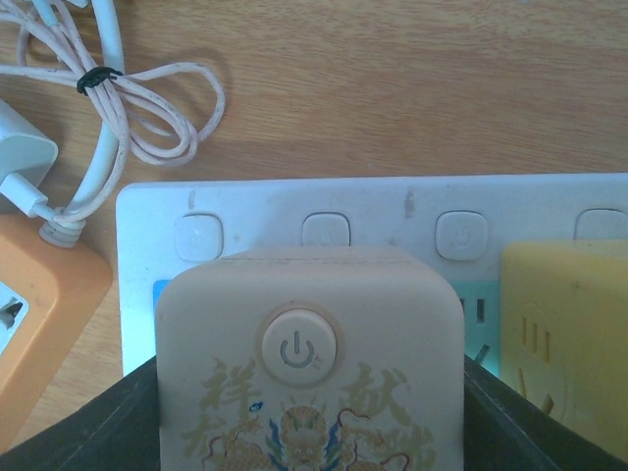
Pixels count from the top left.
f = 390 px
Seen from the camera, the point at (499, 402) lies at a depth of 65 mm.
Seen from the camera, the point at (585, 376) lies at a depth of 77 mm.
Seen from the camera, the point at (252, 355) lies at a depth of 68 mm.
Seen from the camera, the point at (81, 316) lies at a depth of 155 mm.
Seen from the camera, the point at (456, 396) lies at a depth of 67 mm.
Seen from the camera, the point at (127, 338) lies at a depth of 132 mm.
